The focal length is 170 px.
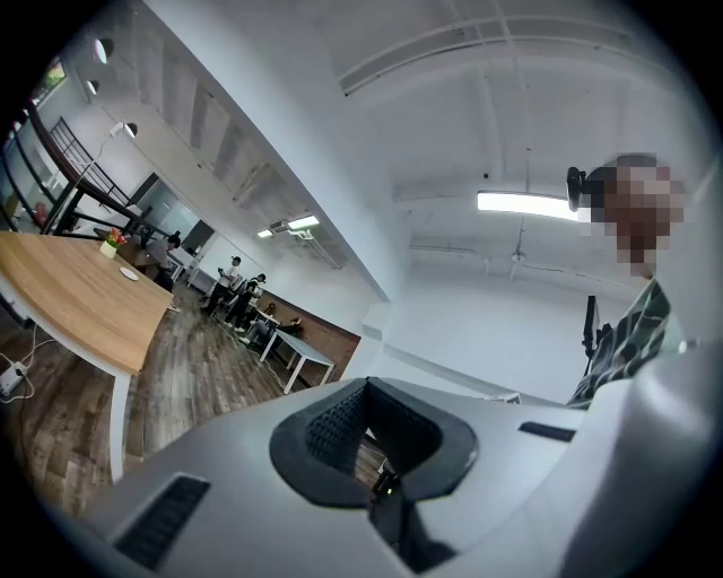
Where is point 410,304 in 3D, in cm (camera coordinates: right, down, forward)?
(80.0, 20.9, 284.8)

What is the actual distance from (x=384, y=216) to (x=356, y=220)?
1.992 feet

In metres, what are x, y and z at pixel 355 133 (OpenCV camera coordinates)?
(-0.101, -1.903, 1.610)

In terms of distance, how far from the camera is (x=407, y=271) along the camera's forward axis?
312.8 centimetres

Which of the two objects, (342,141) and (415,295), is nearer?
(342,141)

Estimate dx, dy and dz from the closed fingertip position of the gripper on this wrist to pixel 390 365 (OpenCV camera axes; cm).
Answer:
(41.0, 110.0, 243.8)

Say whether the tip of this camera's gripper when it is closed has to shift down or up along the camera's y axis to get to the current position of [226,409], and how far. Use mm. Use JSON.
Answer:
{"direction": "down", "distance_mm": 1118}

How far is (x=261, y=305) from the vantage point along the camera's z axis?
18.815 ft

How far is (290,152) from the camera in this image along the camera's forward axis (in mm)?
1180

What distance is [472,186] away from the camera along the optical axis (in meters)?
1.74

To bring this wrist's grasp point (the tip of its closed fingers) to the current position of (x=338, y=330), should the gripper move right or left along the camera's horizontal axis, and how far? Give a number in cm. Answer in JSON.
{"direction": "left", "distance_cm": 54.7}

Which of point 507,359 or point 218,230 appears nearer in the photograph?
point 507,359

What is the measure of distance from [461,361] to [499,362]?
1.682 feet

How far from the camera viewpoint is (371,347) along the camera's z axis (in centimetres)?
279.5

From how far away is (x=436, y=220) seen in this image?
2424 millimetres

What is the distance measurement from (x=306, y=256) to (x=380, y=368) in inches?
178.78

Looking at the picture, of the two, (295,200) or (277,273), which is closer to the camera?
(295,200)

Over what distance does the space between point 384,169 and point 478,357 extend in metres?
2.87

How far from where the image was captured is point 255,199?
4488 millimetres

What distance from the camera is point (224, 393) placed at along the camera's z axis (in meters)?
1.43

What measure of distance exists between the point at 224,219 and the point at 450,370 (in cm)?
789.5

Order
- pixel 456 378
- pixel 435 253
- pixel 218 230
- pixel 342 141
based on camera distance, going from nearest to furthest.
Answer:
1. pixel 342 141
2. pixel 456 378
3. pixel 435 253
4. pixel 218 230

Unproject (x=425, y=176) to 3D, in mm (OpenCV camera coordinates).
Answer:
(830, -1562, 1975)

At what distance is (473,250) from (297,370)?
3398 mm

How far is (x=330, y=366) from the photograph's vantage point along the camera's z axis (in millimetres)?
3085

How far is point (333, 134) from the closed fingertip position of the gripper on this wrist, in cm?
224.7

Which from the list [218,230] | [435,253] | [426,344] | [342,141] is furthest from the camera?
[218,230]
